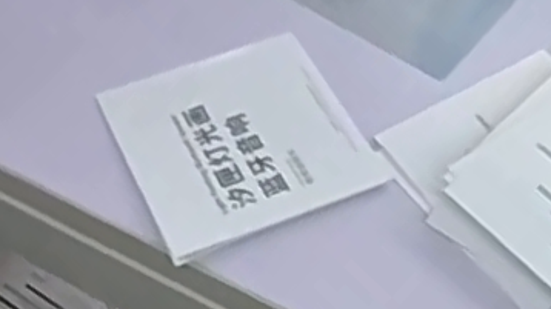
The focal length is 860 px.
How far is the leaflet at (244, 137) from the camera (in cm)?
26.0
